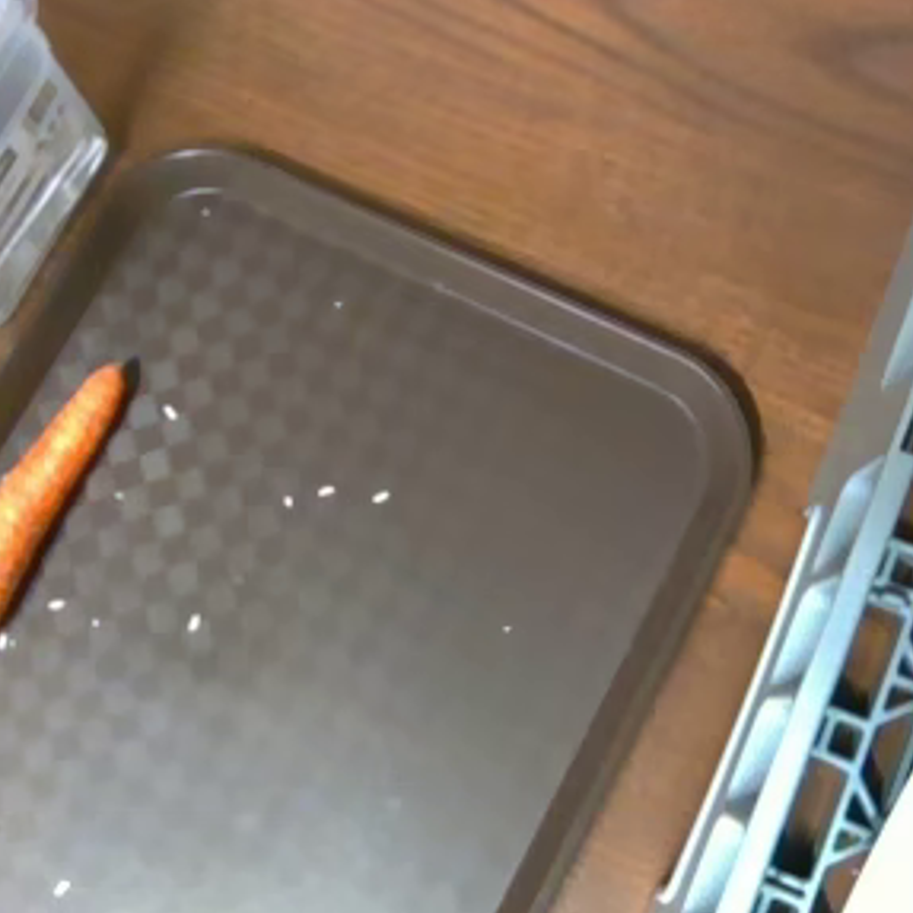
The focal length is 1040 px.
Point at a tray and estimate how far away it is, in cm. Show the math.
Position in the image: (265, 755)
Opposite edges: (44, 557), (562, 868)
Apparent size = sqrt((562 - 44)^2 + (868 - 557)^2) = 604 px
Real size ≈ 24.3 cm
Distance = focal length * real size / apparent size = 1040 * 24.3 / 604 = 41.8 cm
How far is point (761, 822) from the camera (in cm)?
28.9
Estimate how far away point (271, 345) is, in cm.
43.6
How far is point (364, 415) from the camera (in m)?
0.426
